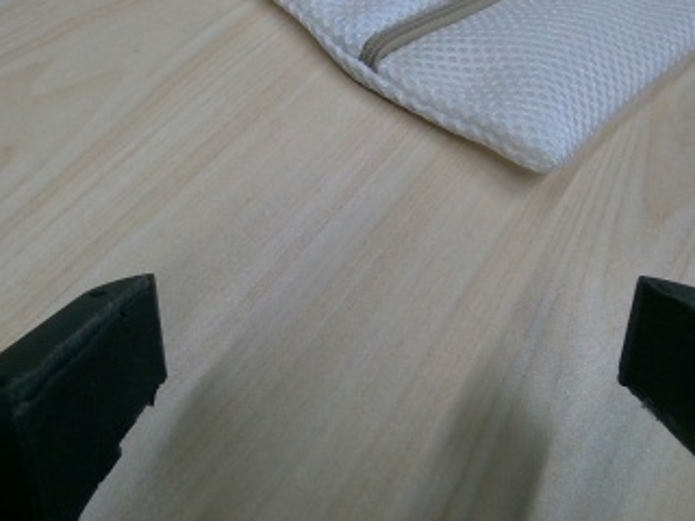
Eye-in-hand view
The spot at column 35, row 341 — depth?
2.5 inches.
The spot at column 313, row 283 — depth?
4.9 inches.
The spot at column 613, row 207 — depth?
5.7 inches.
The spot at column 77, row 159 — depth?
5.4 inches.
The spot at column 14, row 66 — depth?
6.0 inches.
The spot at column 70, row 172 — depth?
5.3 inches.
